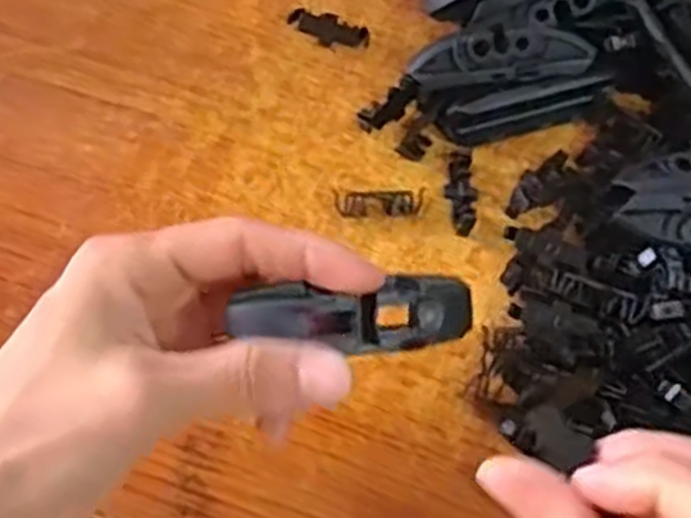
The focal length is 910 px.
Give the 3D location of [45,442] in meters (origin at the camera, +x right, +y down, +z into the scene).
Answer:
(-0.073, 0.044, 0.217)

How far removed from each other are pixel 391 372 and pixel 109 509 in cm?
11.1

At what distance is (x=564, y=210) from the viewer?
368mm

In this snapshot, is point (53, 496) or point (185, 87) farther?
point (185, 87)

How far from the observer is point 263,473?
12.60 inches

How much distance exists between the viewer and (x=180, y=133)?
1.214ft

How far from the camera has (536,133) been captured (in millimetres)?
382

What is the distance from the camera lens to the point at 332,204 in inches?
14.26

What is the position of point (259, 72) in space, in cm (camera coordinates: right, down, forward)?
(-3.7, -8.0, 38.5)

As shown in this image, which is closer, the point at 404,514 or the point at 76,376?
the point at 76,376

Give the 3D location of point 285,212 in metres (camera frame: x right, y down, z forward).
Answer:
(-0.024, -0.019, 0.361)

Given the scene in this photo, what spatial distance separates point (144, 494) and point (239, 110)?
0.521ft

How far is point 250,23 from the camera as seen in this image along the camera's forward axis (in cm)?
39.4

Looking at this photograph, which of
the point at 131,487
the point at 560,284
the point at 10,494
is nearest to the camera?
the point at 10,494

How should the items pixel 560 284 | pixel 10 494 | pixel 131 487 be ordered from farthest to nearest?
pixel 560 284 → pixel 131 487 → pixel 10 494

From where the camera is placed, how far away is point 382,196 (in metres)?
0.36

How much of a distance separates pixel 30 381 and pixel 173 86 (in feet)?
0.61

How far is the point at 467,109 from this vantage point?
1.195ft

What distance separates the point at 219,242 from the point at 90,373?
0.169 feet

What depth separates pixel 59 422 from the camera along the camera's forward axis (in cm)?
21.9

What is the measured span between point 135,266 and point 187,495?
0.11 metres

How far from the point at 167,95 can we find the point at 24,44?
6.8 centimetres
